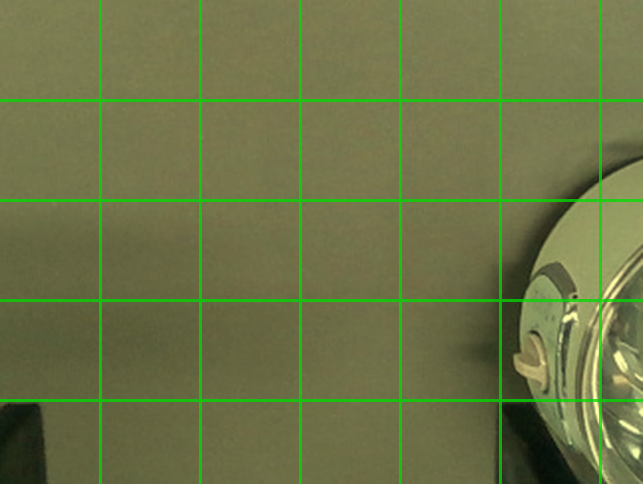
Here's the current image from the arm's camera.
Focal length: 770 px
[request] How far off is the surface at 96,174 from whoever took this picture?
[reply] I'd estimate 57.5 centimeters.
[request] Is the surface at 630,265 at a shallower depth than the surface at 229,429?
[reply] Yes
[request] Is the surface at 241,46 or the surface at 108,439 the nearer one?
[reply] The surface at 241,46, it seems.
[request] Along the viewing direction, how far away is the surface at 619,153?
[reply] Maybe 57.6 centimeters.
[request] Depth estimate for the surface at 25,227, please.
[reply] Estimated at 58.6 centimeters.
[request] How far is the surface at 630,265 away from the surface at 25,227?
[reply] They're about 42.9 centimeters apart.
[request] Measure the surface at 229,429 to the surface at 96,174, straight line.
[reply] My estimate is 23.0 centimeters.
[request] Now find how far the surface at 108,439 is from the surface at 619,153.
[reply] About 45.9 centimeters, straight-line.
